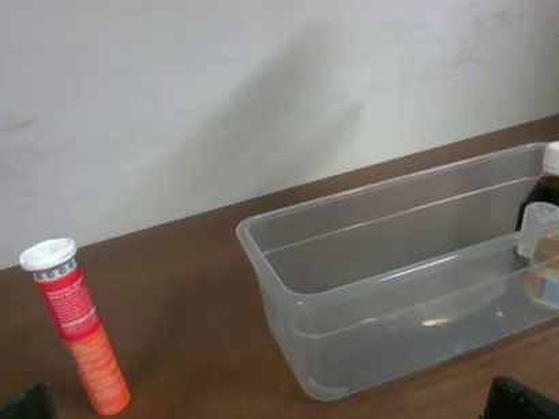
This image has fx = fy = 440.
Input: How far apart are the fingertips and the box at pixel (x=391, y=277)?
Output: 7.6 in
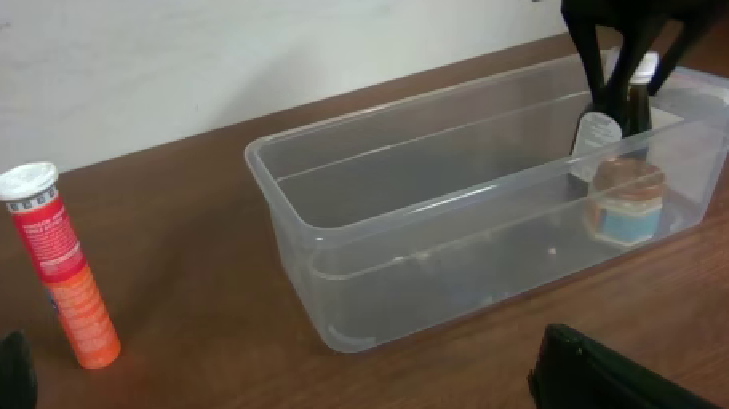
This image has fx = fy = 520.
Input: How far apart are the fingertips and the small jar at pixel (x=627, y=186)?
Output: 12.5 in
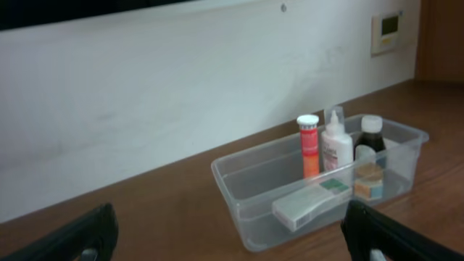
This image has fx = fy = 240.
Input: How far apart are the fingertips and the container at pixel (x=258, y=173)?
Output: 13.6 in
